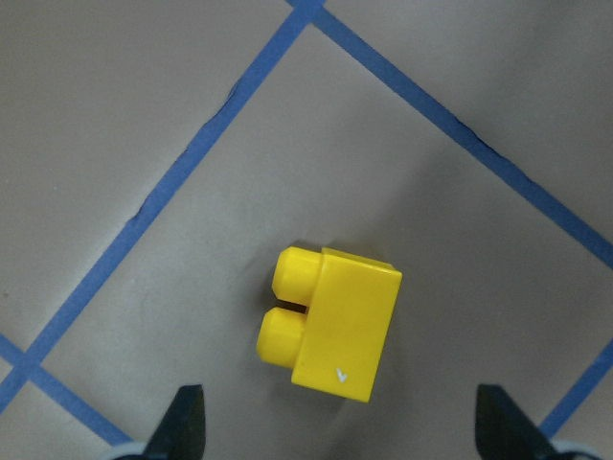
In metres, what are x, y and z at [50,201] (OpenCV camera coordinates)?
(-0.133, -0.016, 0.229)

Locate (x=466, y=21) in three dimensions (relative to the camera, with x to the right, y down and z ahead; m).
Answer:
(0.080, -0.106, 0.224)

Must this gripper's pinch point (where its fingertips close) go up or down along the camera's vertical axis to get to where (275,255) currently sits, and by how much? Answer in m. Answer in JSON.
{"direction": "up", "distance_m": 0.045}

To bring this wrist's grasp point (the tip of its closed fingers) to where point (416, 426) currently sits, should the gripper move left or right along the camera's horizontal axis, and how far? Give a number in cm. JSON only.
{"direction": "right", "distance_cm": 4.5}

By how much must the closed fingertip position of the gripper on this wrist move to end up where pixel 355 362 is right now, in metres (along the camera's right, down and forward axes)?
(0.009, 0.003, 0.045)

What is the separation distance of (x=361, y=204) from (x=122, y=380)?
157 millimetres

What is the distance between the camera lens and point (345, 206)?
230 millimetres

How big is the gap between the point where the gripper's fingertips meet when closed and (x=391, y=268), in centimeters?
6.8

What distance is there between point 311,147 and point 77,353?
0.16 meters

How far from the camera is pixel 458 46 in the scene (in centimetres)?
22.5

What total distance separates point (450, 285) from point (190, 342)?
14.0 cm

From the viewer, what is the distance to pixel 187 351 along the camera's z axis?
0.769ft

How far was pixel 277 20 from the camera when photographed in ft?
0.73

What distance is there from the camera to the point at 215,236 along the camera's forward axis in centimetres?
23.1

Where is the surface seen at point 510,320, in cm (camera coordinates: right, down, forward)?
(10.6, 4.7, 23.4)

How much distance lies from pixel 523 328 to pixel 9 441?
0.920 ft

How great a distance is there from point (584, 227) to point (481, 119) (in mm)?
78

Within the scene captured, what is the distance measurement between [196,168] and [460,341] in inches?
6.49

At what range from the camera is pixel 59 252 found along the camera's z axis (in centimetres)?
23.0

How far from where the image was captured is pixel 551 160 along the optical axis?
0.23 metres

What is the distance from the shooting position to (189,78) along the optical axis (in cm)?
22.5

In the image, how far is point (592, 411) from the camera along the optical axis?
0.24 metres
